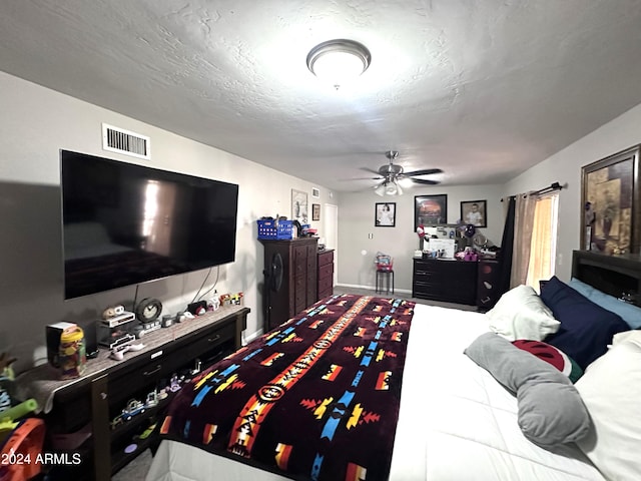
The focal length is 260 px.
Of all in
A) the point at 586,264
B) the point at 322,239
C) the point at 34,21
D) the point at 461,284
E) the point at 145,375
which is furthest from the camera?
the point at 322,239

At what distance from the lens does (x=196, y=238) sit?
93.7 inches

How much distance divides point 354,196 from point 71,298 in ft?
18.4

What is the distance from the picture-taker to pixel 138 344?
1834 millimetres

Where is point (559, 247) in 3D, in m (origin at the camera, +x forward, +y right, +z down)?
(2.88, 2.60, 0.07)

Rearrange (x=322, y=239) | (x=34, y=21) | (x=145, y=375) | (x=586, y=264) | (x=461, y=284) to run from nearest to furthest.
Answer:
1. (x=34, y=21)
2. (x=145, y=375)
3. (x=586, y=264)
4. (x=461, y=284)
5. (x=322, y=239)

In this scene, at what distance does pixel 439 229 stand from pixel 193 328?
5.13 meters

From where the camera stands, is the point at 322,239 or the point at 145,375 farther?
the point at 322,239

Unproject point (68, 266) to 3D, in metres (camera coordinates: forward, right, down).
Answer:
(1.51, -1.44, 0.15)

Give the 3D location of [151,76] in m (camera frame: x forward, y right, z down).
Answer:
(1.51, -0.96, -0.93)

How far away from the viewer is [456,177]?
454 cm

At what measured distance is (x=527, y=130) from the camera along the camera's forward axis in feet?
7.59

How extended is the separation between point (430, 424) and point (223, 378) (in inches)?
41.8

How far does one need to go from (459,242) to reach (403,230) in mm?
1160

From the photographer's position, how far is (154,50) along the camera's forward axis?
4.21ft

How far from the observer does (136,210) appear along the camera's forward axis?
1.86 metres

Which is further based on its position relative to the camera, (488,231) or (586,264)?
(488,231)

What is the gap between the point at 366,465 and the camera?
3.26 ft

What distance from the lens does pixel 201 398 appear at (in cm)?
133

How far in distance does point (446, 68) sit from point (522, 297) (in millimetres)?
1698

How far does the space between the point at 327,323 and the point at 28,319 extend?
1969mm

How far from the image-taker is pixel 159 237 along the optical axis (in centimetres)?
204

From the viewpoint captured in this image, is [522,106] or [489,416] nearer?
[489,416]
